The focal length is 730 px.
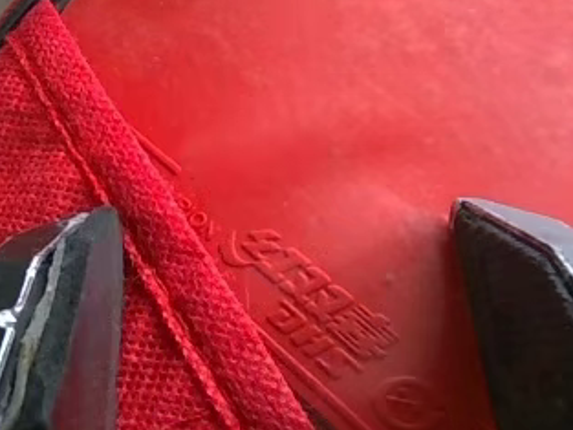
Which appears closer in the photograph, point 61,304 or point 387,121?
point 61,304

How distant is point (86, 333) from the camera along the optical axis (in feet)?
0.25

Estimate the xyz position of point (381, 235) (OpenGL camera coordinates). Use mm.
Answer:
(13, -3, -107)

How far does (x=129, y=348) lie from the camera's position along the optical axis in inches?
3.78

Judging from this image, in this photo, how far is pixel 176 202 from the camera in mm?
106

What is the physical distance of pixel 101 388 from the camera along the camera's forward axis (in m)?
0.08

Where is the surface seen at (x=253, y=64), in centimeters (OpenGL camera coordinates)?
(-0.6, 2.5, -11.7)

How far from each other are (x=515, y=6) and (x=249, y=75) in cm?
4.7

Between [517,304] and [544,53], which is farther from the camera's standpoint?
[544,53]

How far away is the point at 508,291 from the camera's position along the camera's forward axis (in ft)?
0.29

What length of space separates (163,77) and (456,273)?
0.05m

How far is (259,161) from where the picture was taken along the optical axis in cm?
11.1

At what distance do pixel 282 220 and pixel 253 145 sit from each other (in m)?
0.01

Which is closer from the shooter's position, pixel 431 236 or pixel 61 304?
pixel 61 304

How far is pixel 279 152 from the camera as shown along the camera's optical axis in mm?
111

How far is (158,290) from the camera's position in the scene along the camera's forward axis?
0.10 m

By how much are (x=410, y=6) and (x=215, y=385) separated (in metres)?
0.07

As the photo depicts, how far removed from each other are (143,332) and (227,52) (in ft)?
0.16

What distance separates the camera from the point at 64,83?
11.2 centimetres

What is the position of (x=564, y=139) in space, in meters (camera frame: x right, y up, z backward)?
(0.042, 0.012, -0.115)
